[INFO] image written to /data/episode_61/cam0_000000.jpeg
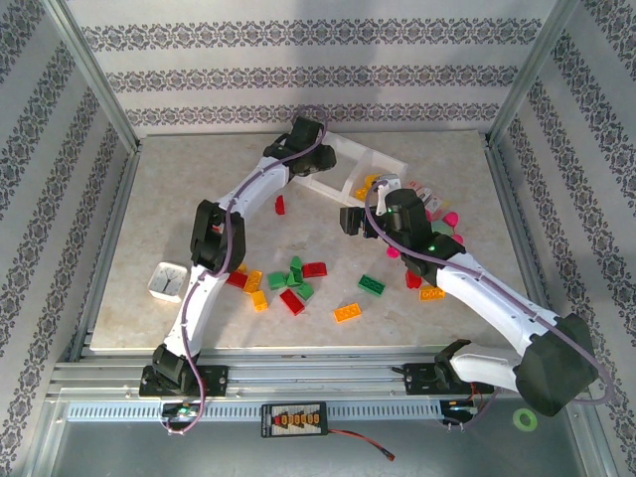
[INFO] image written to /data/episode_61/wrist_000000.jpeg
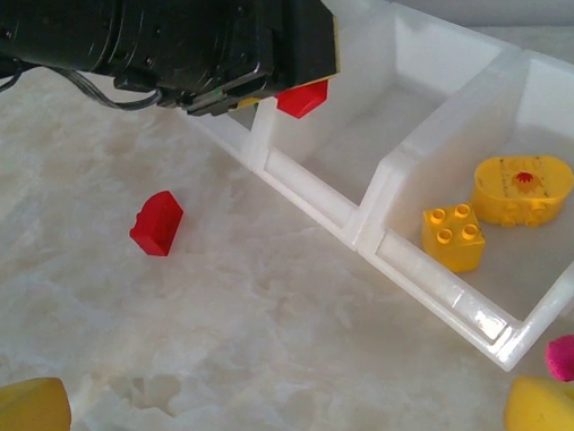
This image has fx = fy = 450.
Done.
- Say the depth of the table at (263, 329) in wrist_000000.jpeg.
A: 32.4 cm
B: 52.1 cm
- A
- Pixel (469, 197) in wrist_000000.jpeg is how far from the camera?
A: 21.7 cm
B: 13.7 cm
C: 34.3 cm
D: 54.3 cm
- C
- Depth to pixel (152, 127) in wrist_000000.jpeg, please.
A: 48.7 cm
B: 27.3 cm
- A
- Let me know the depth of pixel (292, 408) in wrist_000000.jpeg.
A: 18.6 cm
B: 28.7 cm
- B
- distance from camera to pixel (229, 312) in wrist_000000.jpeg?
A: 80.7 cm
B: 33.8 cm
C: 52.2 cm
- B
